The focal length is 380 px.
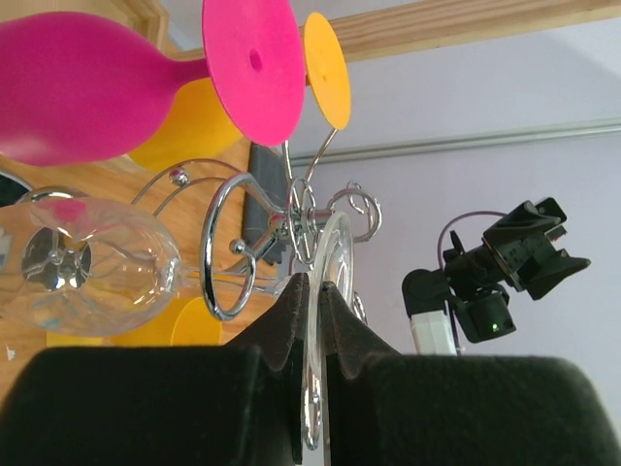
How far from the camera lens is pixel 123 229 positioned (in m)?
0.173

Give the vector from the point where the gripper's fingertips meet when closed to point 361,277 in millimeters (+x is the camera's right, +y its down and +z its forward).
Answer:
(114, 84, 810)

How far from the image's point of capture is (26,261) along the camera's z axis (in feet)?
0.523

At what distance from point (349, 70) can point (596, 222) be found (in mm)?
630

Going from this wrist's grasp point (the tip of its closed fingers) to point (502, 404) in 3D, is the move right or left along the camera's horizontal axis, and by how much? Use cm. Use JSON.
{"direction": "right", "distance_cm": 1.6}

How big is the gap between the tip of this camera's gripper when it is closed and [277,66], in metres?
0.101

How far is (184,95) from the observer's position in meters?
0.258

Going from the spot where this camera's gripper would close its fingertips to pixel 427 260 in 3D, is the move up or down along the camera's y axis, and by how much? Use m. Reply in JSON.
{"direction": "down", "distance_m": 0.040}

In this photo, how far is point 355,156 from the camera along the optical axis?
1028 millimetres

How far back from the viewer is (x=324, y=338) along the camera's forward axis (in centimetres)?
8.8

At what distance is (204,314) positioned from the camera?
1.343 feet

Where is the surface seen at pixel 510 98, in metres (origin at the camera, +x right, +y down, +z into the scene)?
(0.408, -0.289, 0.787)

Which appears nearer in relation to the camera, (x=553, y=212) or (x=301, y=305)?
(x=301, y=305)

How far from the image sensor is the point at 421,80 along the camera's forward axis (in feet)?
2.426

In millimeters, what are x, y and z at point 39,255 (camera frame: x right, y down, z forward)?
(-118, 8, 160)

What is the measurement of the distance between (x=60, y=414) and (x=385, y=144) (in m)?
1.020

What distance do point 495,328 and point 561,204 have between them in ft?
1.628

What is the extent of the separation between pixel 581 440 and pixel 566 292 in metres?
0.945

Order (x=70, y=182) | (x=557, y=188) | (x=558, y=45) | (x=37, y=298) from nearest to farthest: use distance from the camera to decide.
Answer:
1. (x=37, y=298)
2. (x=70, y=182)
3. (x=558, y=45)
4. (x=557, y=188)

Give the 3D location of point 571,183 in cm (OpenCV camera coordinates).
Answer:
(58.2, -12.2, 85.6)

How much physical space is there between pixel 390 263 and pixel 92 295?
831mm

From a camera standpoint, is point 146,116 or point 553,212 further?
point 553,212

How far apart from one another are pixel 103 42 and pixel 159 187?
16.73 inches

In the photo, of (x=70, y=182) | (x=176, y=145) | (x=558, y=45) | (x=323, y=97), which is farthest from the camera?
(x=558, y=45)

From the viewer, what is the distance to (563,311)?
806 millimetres

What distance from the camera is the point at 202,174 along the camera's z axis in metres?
0.687
